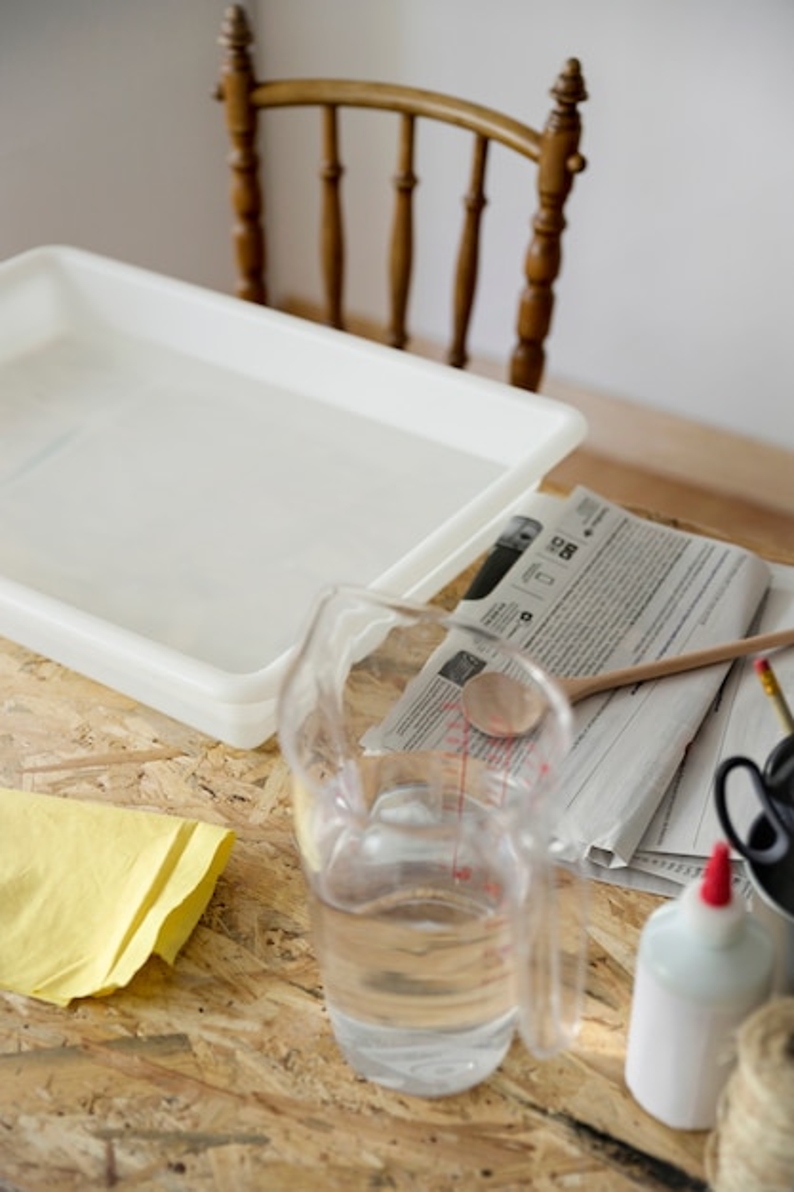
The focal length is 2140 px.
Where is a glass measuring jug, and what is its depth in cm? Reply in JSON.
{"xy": [429, 844], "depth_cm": 100.2}
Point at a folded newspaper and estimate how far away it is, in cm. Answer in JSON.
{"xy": [615, 625], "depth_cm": 126.1}
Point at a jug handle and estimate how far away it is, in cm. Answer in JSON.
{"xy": [553, 956], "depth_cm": 93.1}
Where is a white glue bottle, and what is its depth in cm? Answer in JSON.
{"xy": [695, 996], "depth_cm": 91.4}
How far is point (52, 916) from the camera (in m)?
1.077
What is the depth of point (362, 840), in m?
0.996
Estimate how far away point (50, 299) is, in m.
1.617
